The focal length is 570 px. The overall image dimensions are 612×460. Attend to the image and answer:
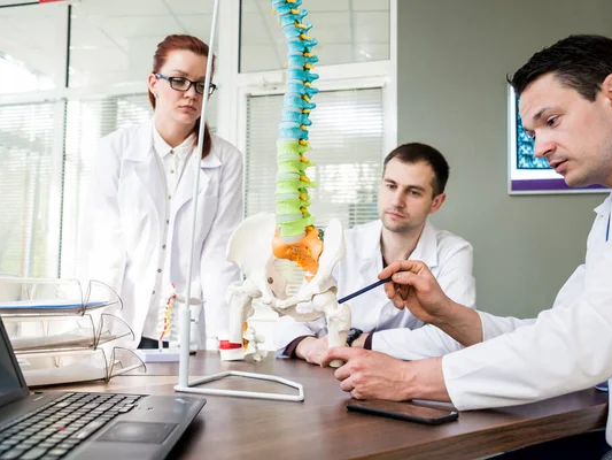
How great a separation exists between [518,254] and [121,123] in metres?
2.89

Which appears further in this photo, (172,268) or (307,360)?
(172,268)

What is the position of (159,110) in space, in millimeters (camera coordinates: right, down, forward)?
(-535, -432, 2075)

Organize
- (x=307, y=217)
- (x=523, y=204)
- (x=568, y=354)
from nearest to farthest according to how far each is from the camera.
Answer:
(x=568, y=354)
(x=307, y=217)
(x=523, y=204)

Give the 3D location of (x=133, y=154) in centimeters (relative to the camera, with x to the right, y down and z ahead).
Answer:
(-62, -27, 206)

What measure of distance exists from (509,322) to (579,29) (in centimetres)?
253

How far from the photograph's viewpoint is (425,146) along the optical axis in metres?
2.20

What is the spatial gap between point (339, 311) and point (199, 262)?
90cm

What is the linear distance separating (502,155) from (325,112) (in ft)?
3.89

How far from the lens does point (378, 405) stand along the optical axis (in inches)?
33.3

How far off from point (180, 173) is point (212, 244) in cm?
35

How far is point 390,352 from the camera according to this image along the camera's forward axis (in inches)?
56.4

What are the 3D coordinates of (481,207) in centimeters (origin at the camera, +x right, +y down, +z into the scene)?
(101, -13, 328)

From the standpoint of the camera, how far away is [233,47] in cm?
393

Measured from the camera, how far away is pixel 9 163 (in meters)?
4.36

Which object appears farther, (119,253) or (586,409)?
(119,253)

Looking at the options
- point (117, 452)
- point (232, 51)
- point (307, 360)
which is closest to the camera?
point (117, 452)

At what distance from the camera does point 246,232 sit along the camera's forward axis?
3.95ft

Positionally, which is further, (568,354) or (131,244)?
(131,244)

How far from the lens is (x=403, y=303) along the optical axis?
123 cm

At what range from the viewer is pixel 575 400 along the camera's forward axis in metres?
0.96

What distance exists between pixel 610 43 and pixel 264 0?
310 centimetres

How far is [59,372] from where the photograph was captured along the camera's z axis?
99 centimetres
